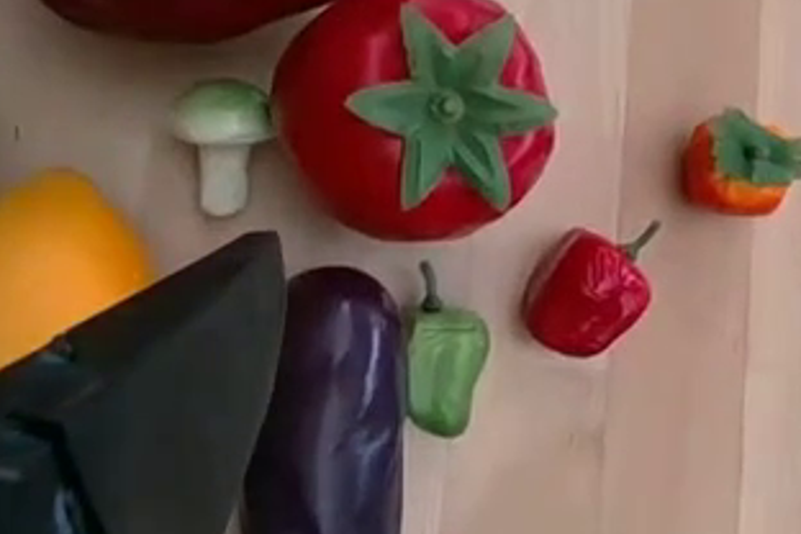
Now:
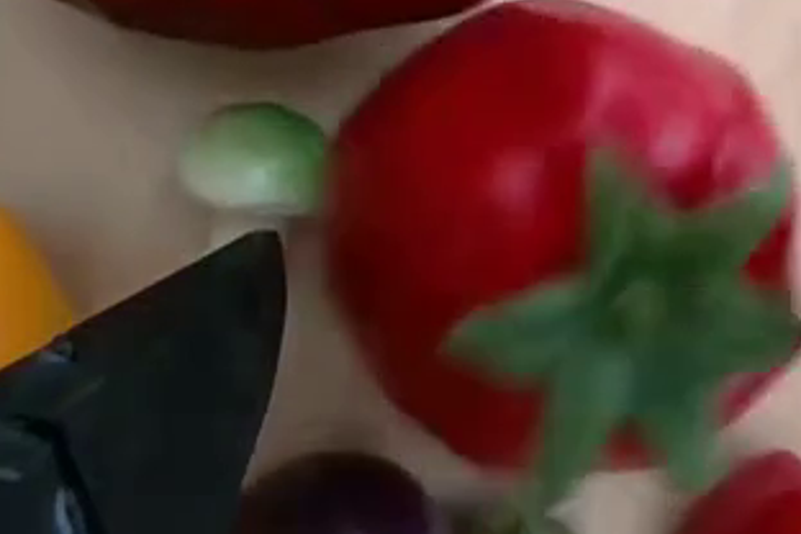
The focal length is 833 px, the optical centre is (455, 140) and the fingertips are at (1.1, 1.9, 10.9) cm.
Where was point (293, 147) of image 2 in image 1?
[246, 102]
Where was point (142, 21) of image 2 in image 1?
[155, 36]
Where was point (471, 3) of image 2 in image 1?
out of view
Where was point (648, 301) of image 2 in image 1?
[452, 102]
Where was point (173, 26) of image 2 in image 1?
[172, 36]
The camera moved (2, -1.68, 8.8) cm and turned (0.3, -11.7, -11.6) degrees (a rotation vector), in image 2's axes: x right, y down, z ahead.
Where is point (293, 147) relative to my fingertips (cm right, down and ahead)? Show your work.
Match in image 1: (246, 102)
Lens distortion: small
Without the rotation = (246, 102) rotated by (-0.3, 11.7, 11.6) degrees = (430, 84)
Disparity in x = 430 − 293 = 137 px
Pixels from centre = 430 − 455 = -25 px
Depth = (focal length × move right − pixels from centre × move ahead) / disparity = (833 × 2 − (-25) × 8.8) / 137 = (1666 − (-220)) / 137 = 1886 / 137 = 13.8 cm
Right of the camera = (x − centre x) × depth / focal length = (293 − 455) × 13.8 / 833 = -2.7 cm
Down from the camera = (y − centre y) × depth / focal length = (147 − 140) × 13.8 / 833 = 0.1 cm
Offset = (right, down, depth) − fingertips = (-2.7, 0.1, 13.8) − (1.1, 1.9, 10.9) = (-3.8, -1.8, 2.9) cm
If I closed now, would that point be between the fingertips? no
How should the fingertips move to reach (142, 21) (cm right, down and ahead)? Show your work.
Match in image 1: (155, 36)
Lens distortion: small
Without the rotation = (155, 36) rotated by (-0.3, 11.7, 11.6) degrees = (360, 6)
Disparity in x = 360 − 142 = 218 px
Pixels from centre = 360 − 455 = -95 px
Depth = (focal length × move right − pixels from centre × move ahead) / disparity = (833 × 2 − (-95) × 8.8) / 218 = (1666 − (-836)) / 218 = 2502 / 218 = 11.5 cm
Right of the camera = (x − centre x) × depth / focal length = (142 − 455) × 11.5 / 833 = -4.3 cm
Down from the camera = (y − centre y) × depth / focal length = (21 − 140) × 11.5 / 833 = -1.6 cm
Offset = (right, down, depth) − fingertips = (-4.3, -1.6, 11.5) − (1.1, 1.9, 10.9) = (-5.4, -3.5, 0.6) cm
If I closed now, would that point be between the fingertips? no
